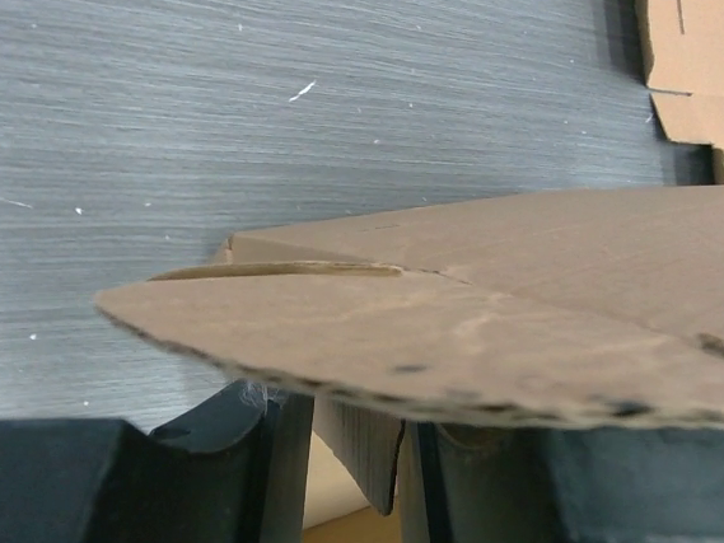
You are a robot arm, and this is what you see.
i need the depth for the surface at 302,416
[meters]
About 0.108 m
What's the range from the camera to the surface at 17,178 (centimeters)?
About 26.6 cm
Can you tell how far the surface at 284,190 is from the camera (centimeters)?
About 32.5 cm
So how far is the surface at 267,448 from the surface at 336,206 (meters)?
About 0.276 m
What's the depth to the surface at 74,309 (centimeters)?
About 27.1 cm
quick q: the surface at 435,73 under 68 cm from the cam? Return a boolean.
True
